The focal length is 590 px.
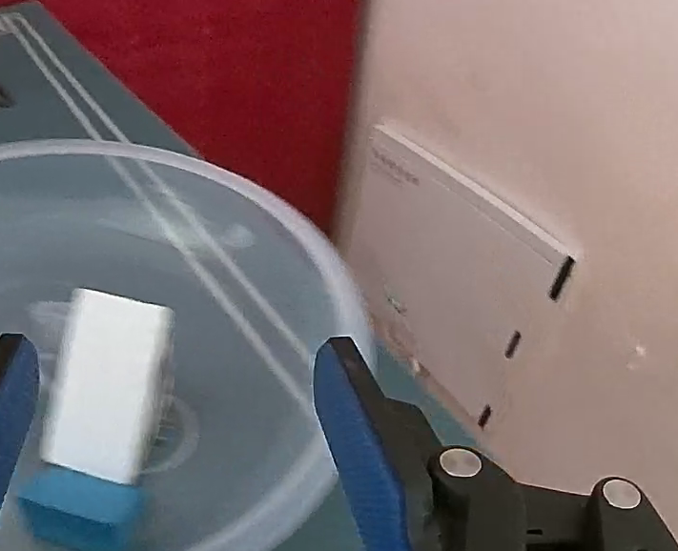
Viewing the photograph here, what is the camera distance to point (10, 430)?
87 mm

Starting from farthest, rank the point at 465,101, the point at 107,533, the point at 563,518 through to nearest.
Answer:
1. the point at 465,101
2. the point at 107,533
3. the point at 563,518

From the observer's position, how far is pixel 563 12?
628mm

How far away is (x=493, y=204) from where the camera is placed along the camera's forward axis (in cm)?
80.1

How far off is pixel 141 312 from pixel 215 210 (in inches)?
3.66

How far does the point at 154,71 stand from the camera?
0.69m

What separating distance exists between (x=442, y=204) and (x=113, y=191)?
66.4 centimetres

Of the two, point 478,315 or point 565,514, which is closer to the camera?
point 565,514

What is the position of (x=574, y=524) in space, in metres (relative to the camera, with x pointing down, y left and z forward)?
(0.038, -0.038, 0.080)

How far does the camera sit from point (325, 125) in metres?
0.95

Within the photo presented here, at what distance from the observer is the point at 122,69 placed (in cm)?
66.2

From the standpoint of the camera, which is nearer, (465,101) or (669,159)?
(669,159)

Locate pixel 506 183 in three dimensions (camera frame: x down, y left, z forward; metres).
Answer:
(-0.117, -0.236, 0.787)

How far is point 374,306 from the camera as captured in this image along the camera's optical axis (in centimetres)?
107.7

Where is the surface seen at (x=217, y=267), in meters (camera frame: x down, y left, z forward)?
(-0.004, 0.055, 0.264)

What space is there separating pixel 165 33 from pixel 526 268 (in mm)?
568

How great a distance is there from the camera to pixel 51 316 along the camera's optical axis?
0.723 ft

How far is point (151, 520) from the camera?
16.5cm

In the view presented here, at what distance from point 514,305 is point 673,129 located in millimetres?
337

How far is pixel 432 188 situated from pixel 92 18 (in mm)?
541

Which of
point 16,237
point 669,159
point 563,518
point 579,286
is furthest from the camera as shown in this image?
point 579,286

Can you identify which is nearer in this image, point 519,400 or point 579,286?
point 579,286

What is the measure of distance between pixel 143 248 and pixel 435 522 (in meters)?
0.22
